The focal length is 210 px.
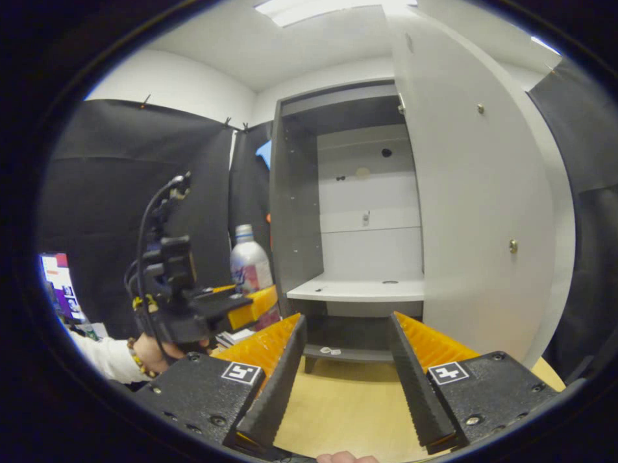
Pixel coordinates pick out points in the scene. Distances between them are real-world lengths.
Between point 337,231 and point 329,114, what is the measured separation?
0.466m

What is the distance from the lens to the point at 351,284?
0.562m

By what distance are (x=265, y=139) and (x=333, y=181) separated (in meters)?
0.755

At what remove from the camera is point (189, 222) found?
1.048 meters

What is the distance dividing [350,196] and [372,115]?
343mm

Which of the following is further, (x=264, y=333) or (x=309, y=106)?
(x=309, y=106)

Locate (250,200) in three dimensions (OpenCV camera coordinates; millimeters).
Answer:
(-355, -210, 1202)

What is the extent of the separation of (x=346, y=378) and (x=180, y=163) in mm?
1364

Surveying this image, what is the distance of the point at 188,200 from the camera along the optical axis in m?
1.048

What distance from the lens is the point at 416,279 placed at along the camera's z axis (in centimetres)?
51.8

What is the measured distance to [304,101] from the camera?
0.522m

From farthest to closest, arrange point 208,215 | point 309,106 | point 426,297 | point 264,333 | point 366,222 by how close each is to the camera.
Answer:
1. point 208,215
2. point 366,222
3. point 309,106
4. point 426,297
5. point 264,333

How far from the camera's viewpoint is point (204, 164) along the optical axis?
1.106 m

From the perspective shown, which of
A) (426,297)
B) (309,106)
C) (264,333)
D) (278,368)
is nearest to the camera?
(278,368)

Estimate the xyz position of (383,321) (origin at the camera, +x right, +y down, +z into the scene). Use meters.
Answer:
(0.257, 0.372, 0.656)

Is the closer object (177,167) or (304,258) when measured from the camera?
(304,258)

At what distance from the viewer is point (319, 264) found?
2.456ft

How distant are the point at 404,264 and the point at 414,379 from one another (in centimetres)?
65.6

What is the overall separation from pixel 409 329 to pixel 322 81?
181.9 cm

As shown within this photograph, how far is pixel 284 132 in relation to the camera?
1.864 ft

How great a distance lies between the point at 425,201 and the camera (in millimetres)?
353

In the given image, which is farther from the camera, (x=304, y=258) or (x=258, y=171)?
(x=258, y=171)

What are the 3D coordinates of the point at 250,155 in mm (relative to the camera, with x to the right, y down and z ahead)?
(-400, -556, 1246)
